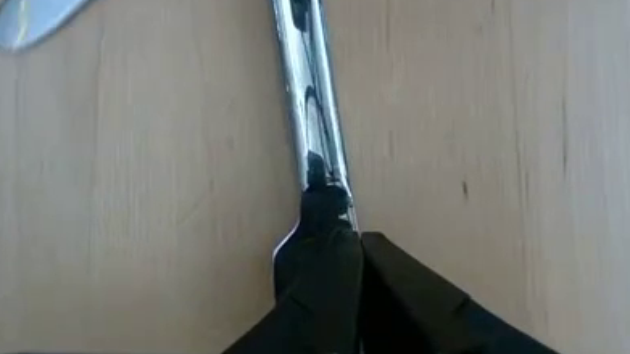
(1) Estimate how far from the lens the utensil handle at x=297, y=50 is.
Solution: About 0.088 metres.
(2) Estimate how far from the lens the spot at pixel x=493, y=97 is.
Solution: About 0.098 metres.
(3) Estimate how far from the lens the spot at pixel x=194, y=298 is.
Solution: About 0.084 metres.
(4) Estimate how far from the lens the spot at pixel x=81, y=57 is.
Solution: About 0.084 metres.
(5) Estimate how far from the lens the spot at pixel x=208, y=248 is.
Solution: About 0.085 metres.
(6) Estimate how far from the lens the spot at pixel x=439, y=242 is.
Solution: About 0.095 metres.
